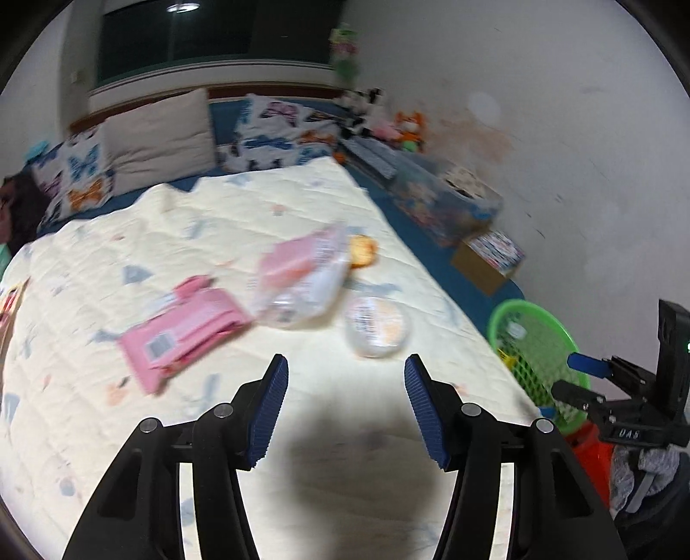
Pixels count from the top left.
For a person facing the camera, which one is on their left, the orange peel or the pink pack?
A) the orange peel
B) the pink pack

A

First claim: the orange peel is not nearer the camera than the pink pack. Second claim: the pink pack is not nearer the camera than the orange peel. Which is mistaken, the second claim or the first claim?
A) the second claim
B) the first claim

A

A crop window is centered on the pink pack. To re-center it on the orange peel, which way should it slide, left or right?
A) left
B) right

B

If the camera were focused on the pink pack, would switching to the orange peel mean focusing farther away?
A) yes
B) no

A

